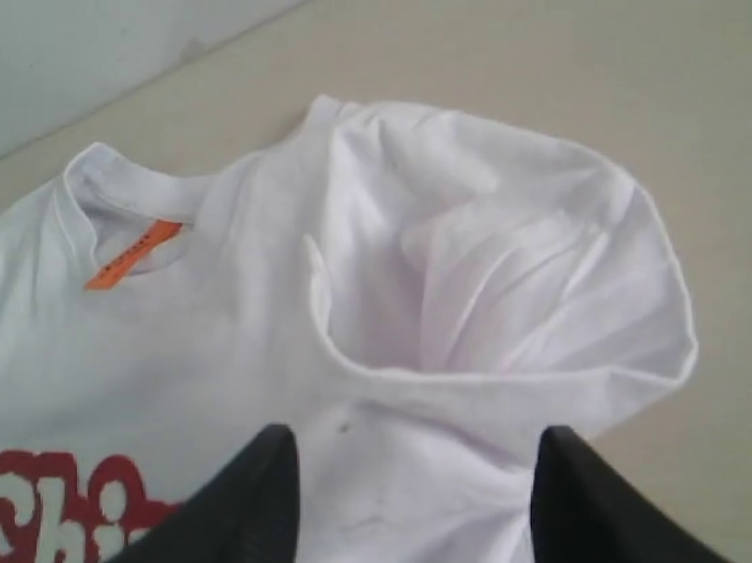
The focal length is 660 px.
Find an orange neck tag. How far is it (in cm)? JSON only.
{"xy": [131, 254], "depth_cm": 32.5}
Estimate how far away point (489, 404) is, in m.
0.201
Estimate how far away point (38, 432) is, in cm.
35.1
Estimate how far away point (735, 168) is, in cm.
19.7
